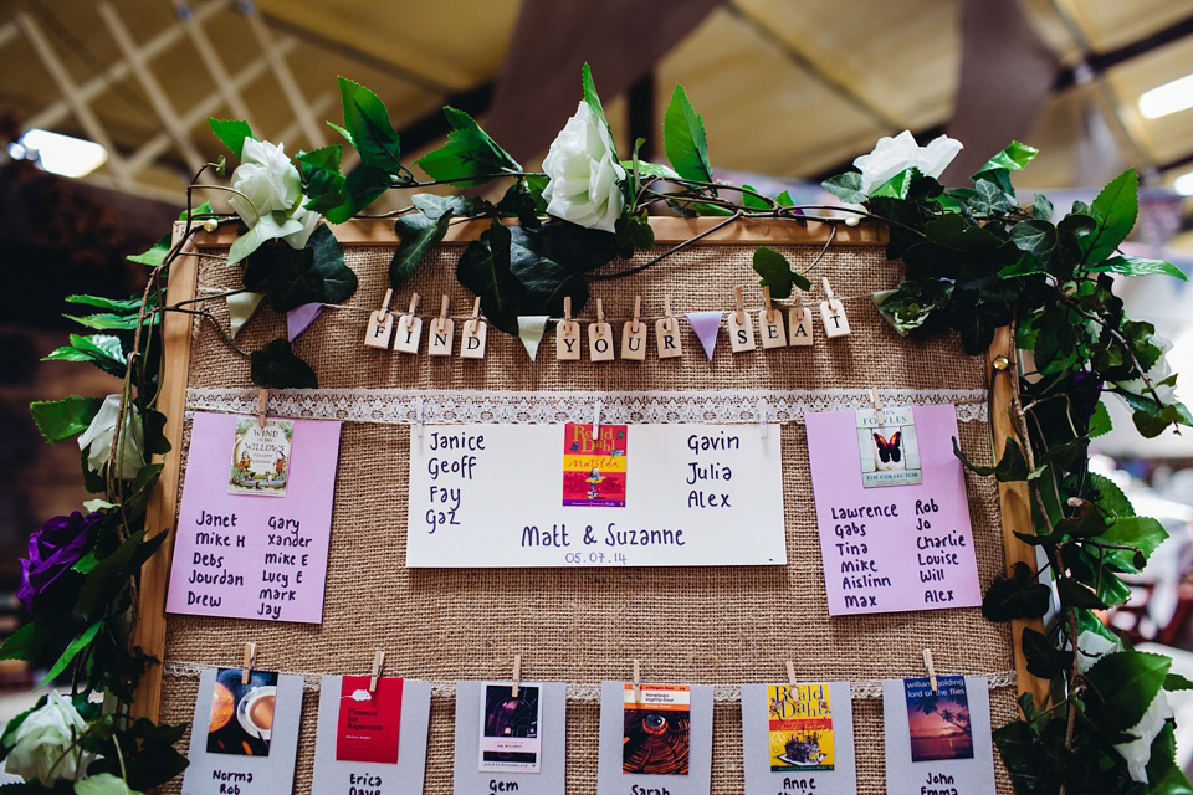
How far away from the viewer does the wooden frame sit? No need to be exact.

about 637 mm

I need the width of the pink card at (x=891, y=512). No need to be exact.

about 106 mm

Guess the length of the white sign card at (x=593, y=495). No need to be exact.

about 265 mm

Give me the longest visible dimension of the white lace ribbon trim at (x=572, y=691). No need to be exact.

about 591 mm

